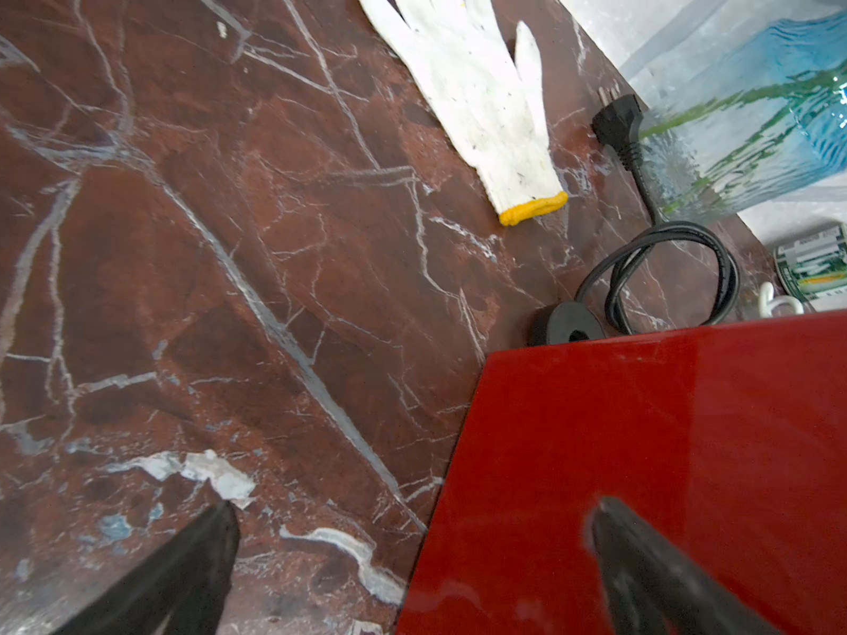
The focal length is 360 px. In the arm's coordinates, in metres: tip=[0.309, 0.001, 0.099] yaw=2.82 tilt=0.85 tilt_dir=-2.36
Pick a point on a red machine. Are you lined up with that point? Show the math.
Red machine: at (749, 431)
Going straight down, the gripper lands at: (329, 472)
Gap right in the picture ≈ 0.100 m
Gap up in the picture ≈ 0.021 m
Picture right, in the arm's axes = (cos(yaw), sin(yaw)) = (cos(2.82), sin(2.82)) = (-0.949, 0.316)
Picture up, in the arm's axes = (-sin(yaw), cos(yaw)) = (-0.316, -0.949)
Move = gap right × picture right + gap up × picture up = 0.100 × (-0.949, 0.316) + 0.021 × (-0.316, -0.949) = (-0.102, 0.012) m
New position = tip + move = (0.309, 0.001) + (-0.102, 0.012) = (0.207, 0.013) m
Length of the move = √((-0.102)² + 0.012²) = 0.103 m
Lined up (within 0.02 m)? 0.103 ≥ 0.02, so no
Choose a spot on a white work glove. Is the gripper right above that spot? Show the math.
White work glove: at (481, 91)
Going straight down, the gripper lands at: (329, 472)
Gap right in the picture ≈ 0.093 m
Gap up in the picture ≈ 0.242 m
Picture right, in the arm's axes = (cos(yaw), sin(yaw)) = (cos(2.82), sin(2.82)) = (-0.949, 0.316)
Picture up, in the arm's axes = (-sin(yaw), cos(yaw)) = (-0.316, -0.949)
Move = gap right × picture right + gap up × picture up = 0.093 × (-0.949, 0.316) + 0.242 × (-0.316, -0.949) = (-0.165, -0.200) m
New position = tip + move = (0.309, 0.001) + (-0.165, -0.200) = (0.144, -0.199) m
Length of the move = √((-0.165)² + (-0.200)²) = 0.259 m
Lined up (within 0.02 m)? 0.259 ≥ 0.02, so no
